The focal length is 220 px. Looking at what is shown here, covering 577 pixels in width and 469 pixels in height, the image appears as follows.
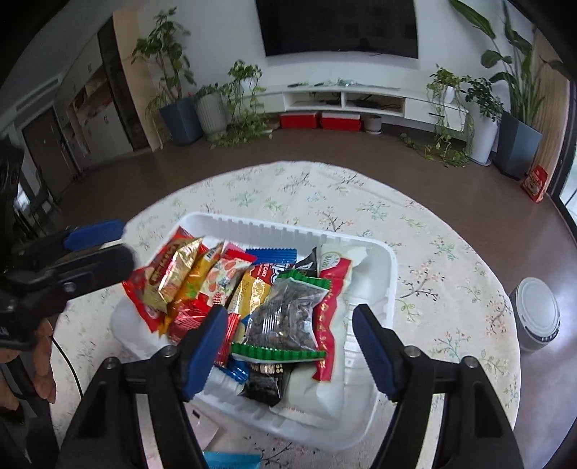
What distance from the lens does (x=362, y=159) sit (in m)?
1.337

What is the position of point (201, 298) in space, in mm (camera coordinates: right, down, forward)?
(-81, 44, 191)

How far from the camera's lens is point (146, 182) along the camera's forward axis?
5.532 feet

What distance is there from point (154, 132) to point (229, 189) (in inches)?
110.12

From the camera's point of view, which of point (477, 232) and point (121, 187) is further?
point (121, 187)

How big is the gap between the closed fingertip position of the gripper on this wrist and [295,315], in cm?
2.6

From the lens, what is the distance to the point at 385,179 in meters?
1.172

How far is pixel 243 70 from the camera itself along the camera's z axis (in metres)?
1.424

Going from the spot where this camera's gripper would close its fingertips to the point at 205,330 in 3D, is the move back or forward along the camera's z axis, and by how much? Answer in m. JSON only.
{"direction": "back", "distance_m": 0.038}

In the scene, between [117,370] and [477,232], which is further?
[477,232]

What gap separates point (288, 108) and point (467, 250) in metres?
1.902

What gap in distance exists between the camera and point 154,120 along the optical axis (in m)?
2.029

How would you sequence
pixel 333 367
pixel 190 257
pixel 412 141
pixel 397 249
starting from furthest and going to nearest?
pixel 412 141
pixel 397 249
pixel 190 257
pixel 333 367

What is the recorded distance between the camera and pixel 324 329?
158 mm

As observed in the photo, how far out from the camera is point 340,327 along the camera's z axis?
0.536 ft

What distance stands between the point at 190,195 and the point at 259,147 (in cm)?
145.4

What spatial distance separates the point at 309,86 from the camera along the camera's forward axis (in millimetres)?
1505

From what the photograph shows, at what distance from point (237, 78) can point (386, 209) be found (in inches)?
77.48

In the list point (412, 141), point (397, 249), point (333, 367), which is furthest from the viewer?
point (412, 141)

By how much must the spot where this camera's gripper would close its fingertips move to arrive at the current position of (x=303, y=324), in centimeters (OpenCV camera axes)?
(0.9, 1.7, 2.4)

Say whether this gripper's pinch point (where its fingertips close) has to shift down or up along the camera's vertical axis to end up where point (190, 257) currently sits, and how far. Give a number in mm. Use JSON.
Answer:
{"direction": "up", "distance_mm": 30}

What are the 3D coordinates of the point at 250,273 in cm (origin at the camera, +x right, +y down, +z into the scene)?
(-3.6, 2.1, 19.8)

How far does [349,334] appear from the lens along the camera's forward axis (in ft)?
0.615

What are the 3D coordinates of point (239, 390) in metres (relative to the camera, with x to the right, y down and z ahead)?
(-0.044, 0.124, 0.165)

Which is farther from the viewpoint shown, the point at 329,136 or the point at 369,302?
the point at 329,136

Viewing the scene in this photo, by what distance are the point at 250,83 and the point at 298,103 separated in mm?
473

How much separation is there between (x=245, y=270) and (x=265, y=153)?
155.7 centimetres
